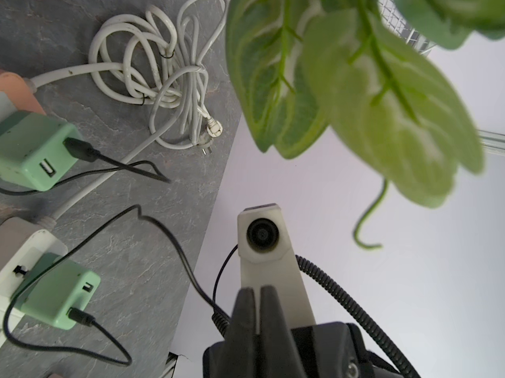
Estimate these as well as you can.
[request] What is the forward (approach-axis) distance from the jaw tips to the green adapter at x=22, y=152? In inches, please. No need to be exact.
[reply] 3
[request] Lateral offset direction of the green adapter at x=22, y=152 relative to the TCP: left or right?
[reply] left
[request] In the image, to point at the green adapter at x=22, y=152, up or down for the end effector?
[reply] up
